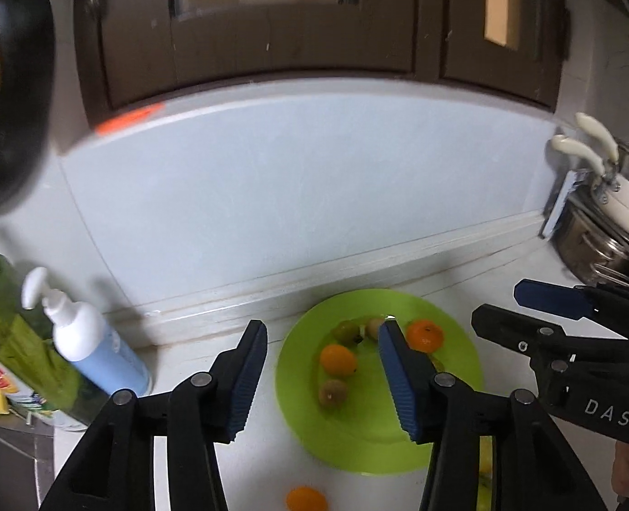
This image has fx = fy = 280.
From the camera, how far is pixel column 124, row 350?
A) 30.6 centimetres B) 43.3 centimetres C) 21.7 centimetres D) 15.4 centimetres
C
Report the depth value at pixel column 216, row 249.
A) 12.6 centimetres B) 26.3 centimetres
B
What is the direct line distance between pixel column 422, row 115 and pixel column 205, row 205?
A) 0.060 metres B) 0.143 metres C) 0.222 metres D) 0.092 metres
C
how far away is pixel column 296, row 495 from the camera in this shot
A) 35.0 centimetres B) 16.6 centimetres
B
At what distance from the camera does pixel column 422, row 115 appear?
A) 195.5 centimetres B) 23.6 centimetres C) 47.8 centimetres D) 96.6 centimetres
B
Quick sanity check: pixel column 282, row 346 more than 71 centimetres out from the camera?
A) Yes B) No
B
